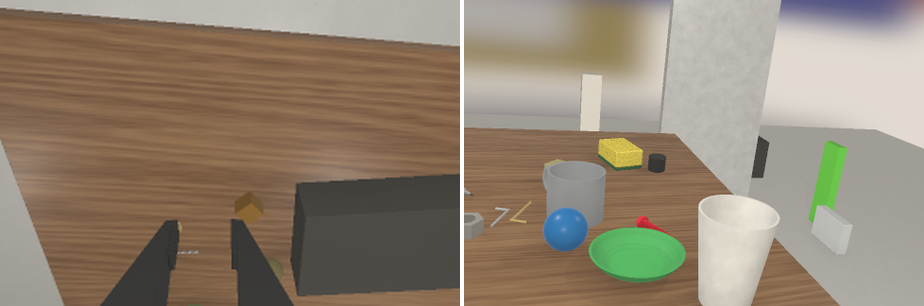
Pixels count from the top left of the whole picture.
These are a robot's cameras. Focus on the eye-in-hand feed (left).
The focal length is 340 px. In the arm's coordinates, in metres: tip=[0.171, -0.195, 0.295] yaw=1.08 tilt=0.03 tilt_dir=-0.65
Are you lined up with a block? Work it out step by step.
Block: pixel (249, 208)
Going straight down, the gripper lands at: (214, 69)
Error right in the picture: about 0.040 m
Error up in the picture: about -0.161 m
Picture right, in the arm's axes = (cos(yaw), sin(yaw)) = (cos(1.08), sin(1.08)) = (0.471, 0.882)
Picture up, in the arm's axes = (-sin(yaw), cos(yaw)) = (-0.882, 0.471)
Move = error right * picture right + error up * picture up = 0.040 * (0.471, 0.882) + (-0.161) * (-0.882, 0.471) = (0.161, -0.041) m
Target = tip + move = (0.171, -0.195) + (0.161, -0.041) = (0.332, -0.236) m
Length of the move = sqrt(0.161^2 + (-0.041)^2) = 0.166 m
Lined up (within 0.02 m)? 0.166 >= 0.02, so no
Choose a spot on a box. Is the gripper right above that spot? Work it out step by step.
Box: pixel (392, 233)
Going straight down, the gripper lands at: (214, 69)
Error right in the picture: about 0.205 m
Error up in the picture: about -0.168 m
Picture right, in the arm's axes = (cos(yaw), sin(yaw)) = (cos(1.08), sin(1.08)) = (0.471, 0.882)
Picture up, in the arm's axes = (-sin(yaw), cos(yaw)) = (-0.882, 0.471)
Move = error right * picture right + error up * picture up = 0.205 * (0.471, 0.882) + (-0.168) * (-0.882, 0.471) = (0.245, 0.102) m
Target = tip + move = (0.171, -0.195) + (0.245, 0.102) = (0.416, -0.093) m
Length of the move = sqrt(0.245^2 + 0.102^2) = 0.265 m
Lined up (within 0.02 m)? 0.265 >= 0.02, so no
